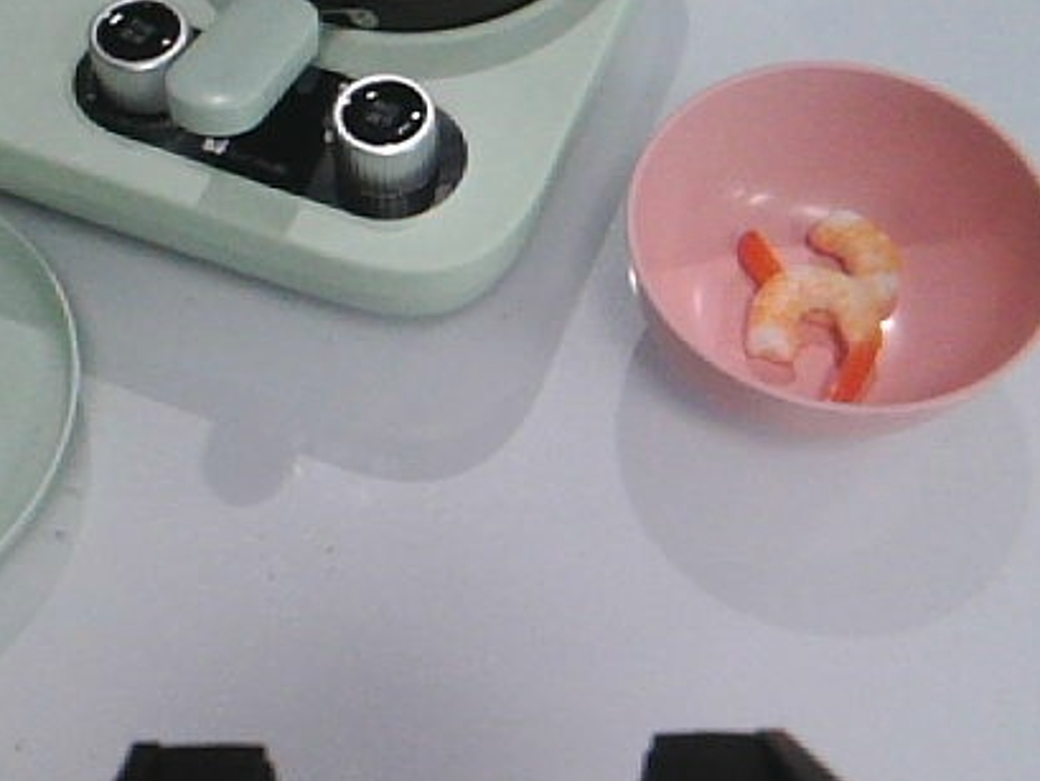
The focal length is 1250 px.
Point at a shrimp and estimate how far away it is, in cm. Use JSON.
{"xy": [858, 296], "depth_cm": 42.4}
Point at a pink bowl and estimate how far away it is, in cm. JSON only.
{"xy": [784, 143], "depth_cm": 43.2}
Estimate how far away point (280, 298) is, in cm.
44.9
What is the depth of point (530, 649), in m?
0.396
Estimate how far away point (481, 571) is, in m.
0.407
